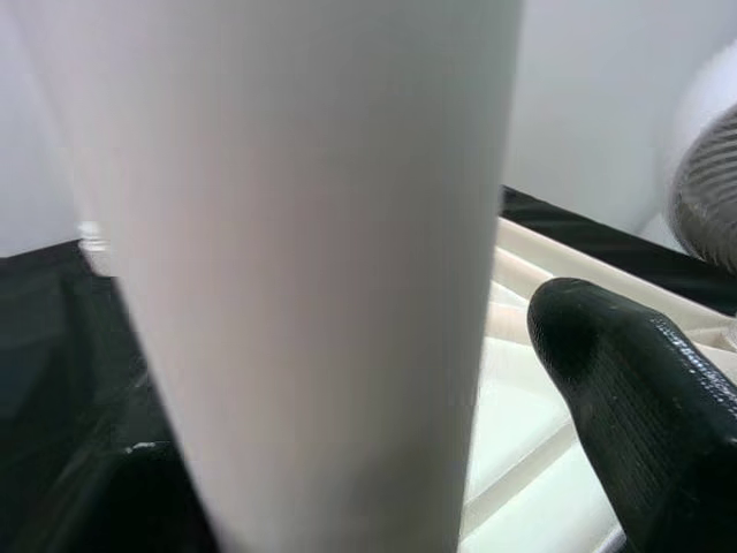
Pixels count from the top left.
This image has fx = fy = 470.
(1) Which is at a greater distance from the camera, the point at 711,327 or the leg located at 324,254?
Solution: point at 711,327
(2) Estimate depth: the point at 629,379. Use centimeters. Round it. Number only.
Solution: 7
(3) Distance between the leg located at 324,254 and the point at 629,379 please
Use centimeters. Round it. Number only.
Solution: 5
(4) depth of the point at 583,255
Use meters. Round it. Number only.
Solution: 0.41
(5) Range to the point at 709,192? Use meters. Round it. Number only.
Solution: 0.44
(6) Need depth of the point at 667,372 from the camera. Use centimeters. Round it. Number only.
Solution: 6
